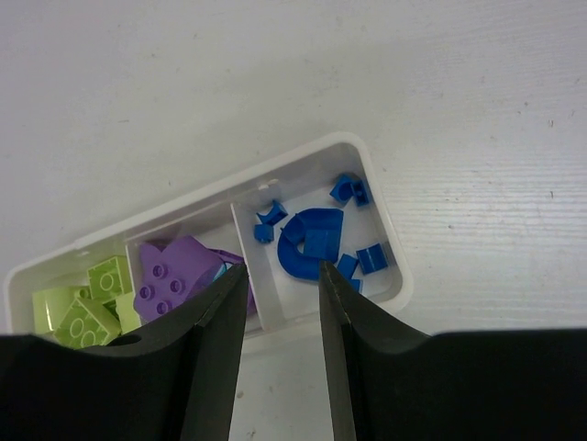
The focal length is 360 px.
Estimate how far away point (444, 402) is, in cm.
3.2
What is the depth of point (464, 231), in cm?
22.6
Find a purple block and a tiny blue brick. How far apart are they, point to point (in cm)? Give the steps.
Purple block: pixel (178, 271), depth ≈ 21.9 cm
Tiny blue brick: pixel (371, 257), depth ≈ 22.8 cm
Gap in the image plane ≈ 11.9 cm
Depth gap = 22.8 - 21.9 = 0.9 cm
Straight-line distance = √(gap in the image plane² + depth gap²) = √(11.9² + 0.9²) = 11.9 cm
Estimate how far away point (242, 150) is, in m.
0.283
